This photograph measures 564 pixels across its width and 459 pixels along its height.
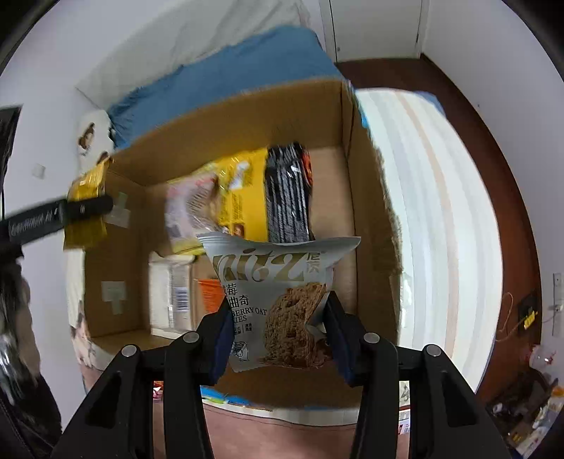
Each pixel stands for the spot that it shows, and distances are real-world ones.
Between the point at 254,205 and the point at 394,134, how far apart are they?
21.7cm

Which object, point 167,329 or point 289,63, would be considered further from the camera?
point 289,63

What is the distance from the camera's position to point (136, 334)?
0.895ft

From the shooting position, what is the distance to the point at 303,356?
0.095 m

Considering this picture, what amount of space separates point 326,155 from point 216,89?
3.909ft

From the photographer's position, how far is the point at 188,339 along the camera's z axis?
0.072 m

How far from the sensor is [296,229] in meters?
0.227

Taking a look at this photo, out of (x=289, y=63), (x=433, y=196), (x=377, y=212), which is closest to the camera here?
(x=377, y=212)

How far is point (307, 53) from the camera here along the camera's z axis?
0.890 meters

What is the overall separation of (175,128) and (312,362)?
257mm

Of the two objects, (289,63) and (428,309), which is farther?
(289,63)

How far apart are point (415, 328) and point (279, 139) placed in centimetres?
28.5

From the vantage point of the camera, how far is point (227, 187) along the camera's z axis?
0.264 meters

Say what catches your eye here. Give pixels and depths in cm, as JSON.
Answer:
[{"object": "white carton", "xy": [172, 296], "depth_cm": 26.9}, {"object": "pale pink-and-white bag", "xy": [187, 212], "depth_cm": 26.6}, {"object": "yellow bag", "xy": [247, 197], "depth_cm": 24.7}, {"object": "orange packet", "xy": [209, 293], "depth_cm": 24.8}, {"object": "black bag", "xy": [287, 197], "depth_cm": 23.3}, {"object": "silver oat-cookie packet", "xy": [282, 283], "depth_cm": 9.9}]

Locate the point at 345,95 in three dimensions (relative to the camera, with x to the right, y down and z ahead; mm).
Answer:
(60, -134, 165)

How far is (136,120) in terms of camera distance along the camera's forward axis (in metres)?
1.213

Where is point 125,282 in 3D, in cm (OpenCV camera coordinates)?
(-26.5, 7.4, 29.5)

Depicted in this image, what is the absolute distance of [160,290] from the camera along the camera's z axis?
10.73 inches
